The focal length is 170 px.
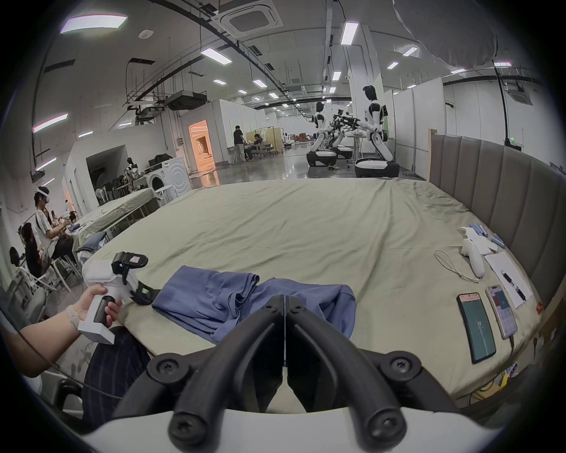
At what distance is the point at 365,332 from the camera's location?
0.740 feet

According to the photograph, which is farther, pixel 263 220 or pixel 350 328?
pixel 263 220

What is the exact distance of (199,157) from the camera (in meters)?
7.262

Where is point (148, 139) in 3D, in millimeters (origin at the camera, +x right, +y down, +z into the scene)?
(-6019, -3889, 5245)

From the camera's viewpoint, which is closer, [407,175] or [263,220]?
[263,220]

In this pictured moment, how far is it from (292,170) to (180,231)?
3.715 meters

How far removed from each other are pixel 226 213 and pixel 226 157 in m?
7.406

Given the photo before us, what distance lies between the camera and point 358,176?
8.099 ft

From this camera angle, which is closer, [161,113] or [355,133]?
[355,133]

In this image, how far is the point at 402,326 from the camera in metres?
0.212

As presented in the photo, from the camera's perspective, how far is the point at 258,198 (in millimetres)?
864

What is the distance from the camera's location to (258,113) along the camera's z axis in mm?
6911

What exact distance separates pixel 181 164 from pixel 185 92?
15.979 ft

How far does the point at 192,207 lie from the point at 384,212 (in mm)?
993

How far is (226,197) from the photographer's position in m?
0.964

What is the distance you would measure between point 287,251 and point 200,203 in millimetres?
738

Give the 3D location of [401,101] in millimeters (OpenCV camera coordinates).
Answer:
(2574, -2704, 2341)

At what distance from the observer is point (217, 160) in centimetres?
720.6

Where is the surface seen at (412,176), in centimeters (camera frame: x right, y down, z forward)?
(259.5, -101.5, 261.6)

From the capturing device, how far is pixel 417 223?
472mm

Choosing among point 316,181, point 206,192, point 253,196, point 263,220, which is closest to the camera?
point 263,220

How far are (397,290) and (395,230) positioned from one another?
245 millimetres

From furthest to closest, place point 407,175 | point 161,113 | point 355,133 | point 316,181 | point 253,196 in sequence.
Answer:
point 161,113, point 355,133, point 407,175, point 316,181, point 253,196
